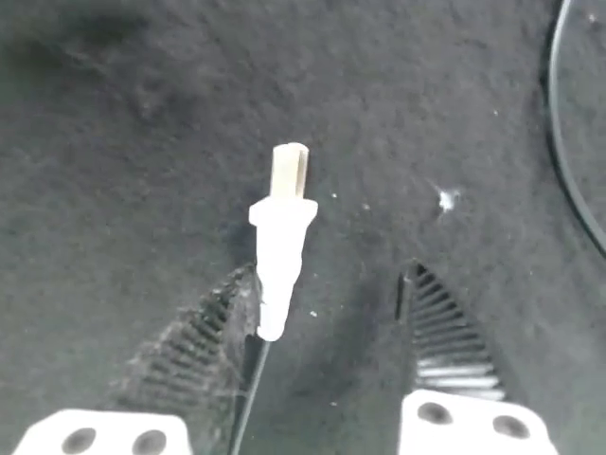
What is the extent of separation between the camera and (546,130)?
138 mm

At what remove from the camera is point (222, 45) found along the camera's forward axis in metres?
0.109

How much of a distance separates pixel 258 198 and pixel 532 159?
0.089 metres

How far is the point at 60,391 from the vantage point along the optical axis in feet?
0.381

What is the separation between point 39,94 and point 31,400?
0.079 meters

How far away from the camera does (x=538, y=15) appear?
0.129m

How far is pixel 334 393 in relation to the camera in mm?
137

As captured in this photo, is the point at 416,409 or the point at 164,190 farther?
the point at 164,190

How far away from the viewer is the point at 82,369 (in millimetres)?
116

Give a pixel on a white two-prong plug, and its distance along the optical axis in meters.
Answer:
(283, 237), 0.109 meters

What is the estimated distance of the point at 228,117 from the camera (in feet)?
0.371

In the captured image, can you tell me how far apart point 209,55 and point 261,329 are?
75mm

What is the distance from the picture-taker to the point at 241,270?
120 millimetres

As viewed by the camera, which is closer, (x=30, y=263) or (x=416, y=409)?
(x=416, y=409)

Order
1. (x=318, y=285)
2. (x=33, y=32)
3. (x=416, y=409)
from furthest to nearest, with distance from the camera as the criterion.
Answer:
(x=318, y=285)
(x=33, y=32)
(x=416, y=409)

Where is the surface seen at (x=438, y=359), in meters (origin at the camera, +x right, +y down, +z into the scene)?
(0.029, 0.029, 0.089)

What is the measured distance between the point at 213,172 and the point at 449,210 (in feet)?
0.240

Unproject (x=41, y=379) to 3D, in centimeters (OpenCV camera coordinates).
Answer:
(-6.8, 4.2, 11.4)
